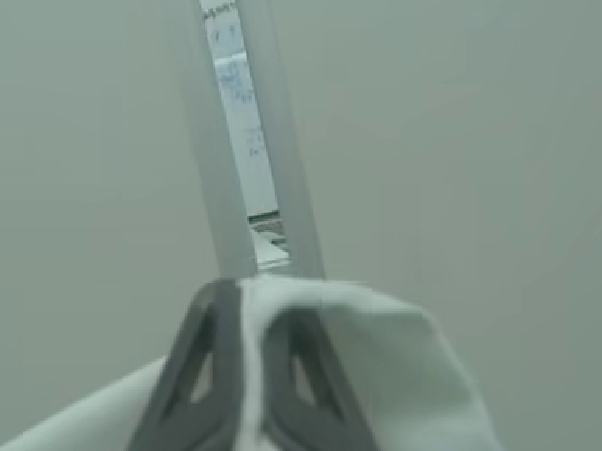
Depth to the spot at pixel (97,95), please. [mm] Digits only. 746
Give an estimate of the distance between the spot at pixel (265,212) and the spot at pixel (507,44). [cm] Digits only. 26.7
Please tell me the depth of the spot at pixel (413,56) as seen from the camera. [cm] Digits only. 71.8
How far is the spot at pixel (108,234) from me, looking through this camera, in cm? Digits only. 75.7
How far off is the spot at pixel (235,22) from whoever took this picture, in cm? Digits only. 73.2
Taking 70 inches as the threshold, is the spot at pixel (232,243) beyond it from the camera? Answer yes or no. No.
